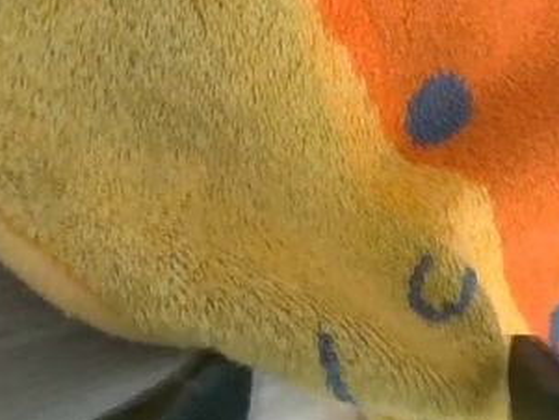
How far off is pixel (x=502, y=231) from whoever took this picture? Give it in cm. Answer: 15.5 centimetres
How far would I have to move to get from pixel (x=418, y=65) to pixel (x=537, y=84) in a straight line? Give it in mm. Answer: 36 millimetres
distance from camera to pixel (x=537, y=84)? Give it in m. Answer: 0.167 metres
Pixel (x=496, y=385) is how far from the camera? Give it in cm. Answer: 14.3 centimetres
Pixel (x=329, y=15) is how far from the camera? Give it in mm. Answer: 136 millimetres
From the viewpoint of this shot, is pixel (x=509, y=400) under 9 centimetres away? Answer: no
